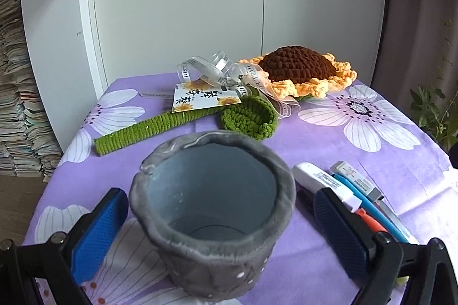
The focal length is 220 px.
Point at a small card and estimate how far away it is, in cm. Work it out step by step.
Position in the image: (196, 94)
Endpoints: (174, 97), (230, 89)
Size in the image = √((230 − 174)² + (97 − 89)²) = 57 px
Physical size ≈ 8.4 cm
Distance from the camera = focal length × physical size / size in the image = 220 × 8.4 / 57 = 32.4 cm
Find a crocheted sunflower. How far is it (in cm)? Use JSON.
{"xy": [296, 71], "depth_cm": 31.4}
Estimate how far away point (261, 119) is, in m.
0.280
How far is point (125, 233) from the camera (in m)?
0.164
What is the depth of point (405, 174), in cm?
21.4
